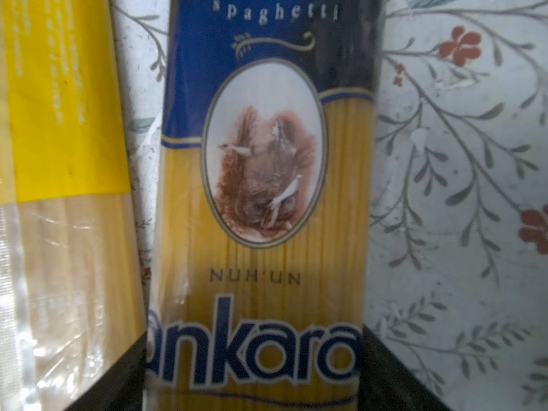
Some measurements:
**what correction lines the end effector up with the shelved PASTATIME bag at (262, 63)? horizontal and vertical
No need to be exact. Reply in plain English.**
2 millimetres right and 91 millimetres up in the gripper's own frame.

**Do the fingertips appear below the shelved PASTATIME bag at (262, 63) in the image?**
Yes.

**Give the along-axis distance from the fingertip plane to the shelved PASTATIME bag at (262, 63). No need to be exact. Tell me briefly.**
Approx. 21 millimetres.

